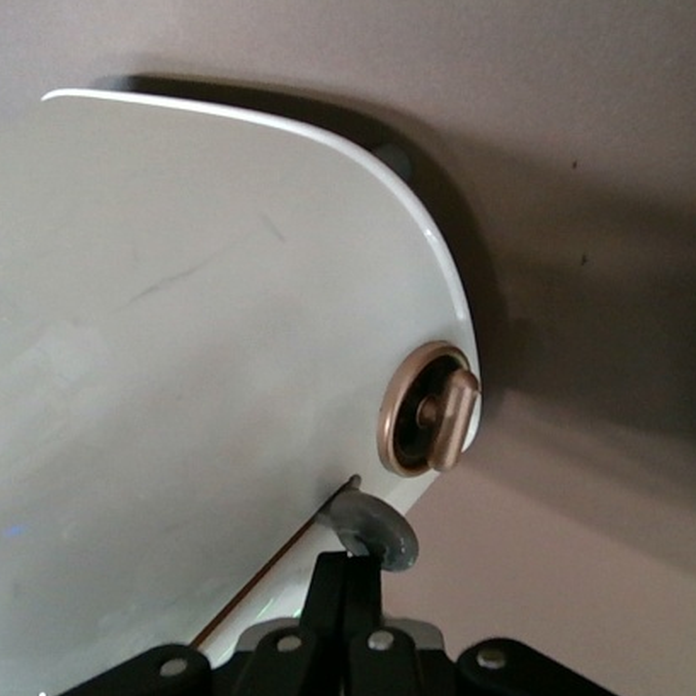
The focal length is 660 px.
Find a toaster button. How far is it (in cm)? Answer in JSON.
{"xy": [378, 535], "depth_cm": 15.4}
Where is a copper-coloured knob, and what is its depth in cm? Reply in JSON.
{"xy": [427, 414], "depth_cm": 18.3}
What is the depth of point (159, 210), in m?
0.16
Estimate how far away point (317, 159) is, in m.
0.18
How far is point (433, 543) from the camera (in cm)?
35.5
